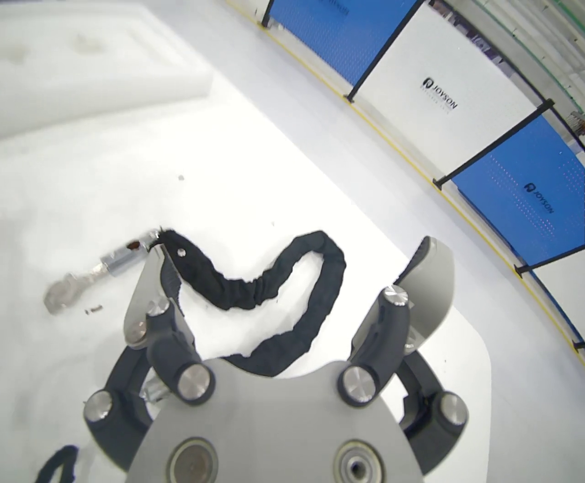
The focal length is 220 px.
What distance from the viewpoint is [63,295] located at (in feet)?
0.55

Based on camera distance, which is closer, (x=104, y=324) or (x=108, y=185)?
(x=104, y=324)

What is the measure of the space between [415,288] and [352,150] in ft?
6.75

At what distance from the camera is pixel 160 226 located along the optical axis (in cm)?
23.1

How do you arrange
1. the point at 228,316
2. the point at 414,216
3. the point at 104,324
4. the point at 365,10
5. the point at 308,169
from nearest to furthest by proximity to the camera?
the point at 104,324
the point at 228,316
the point at 308,169
the point at 414,216
the point at 365,10

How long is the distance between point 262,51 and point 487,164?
2572 millimetres

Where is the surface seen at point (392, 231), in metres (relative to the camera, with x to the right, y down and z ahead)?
(0.804, -0.029, 1.558)

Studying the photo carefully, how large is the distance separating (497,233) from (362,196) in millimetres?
2033

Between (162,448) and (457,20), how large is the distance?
3026mm

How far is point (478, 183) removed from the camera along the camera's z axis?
2198 millimetres

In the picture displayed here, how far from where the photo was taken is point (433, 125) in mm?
2177

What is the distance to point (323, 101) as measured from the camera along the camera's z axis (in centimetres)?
214.6

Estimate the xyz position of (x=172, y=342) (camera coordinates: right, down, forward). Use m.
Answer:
(-0.036, 0.035, 0.072)

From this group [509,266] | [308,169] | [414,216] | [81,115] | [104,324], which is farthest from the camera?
[509,266]

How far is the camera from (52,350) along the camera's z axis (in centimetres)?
15.1

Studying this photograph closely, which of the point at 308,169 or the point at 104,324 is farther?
the point at 308,169

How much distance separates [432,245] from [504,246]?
339.5cm

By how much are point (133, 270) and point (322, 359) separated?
21.4 cm

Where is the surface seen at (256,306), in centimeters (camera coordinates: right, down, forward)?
(-2.7, 7.7, 23.7)

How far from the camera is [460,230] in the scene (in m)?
2.10

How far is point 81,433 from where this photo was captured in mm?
136

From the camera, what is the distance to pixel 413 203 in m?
1.92

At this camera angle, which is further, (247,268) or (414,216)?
(414,216)
